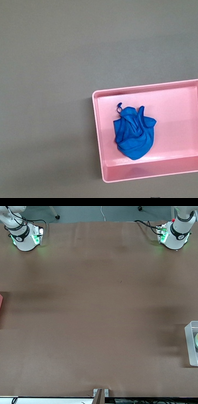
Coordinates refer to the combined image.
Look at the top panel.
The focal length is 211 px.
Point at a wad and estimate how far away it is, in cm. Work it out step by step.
Location: (134, 132)
Endpoints: (129, 158), (136, 110)
Size in the image = √((136 - 129)² + (158 - 110)²) = 49 px
Actual size ≈ 14.2 cm
Distance = focal length · actual size / size in the image = 211 · 14.2 / 49 = 61.1 cm
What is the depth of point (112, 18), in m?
0.596
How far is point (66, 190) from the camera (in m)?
0.657
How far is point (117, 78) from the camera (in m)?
0.617
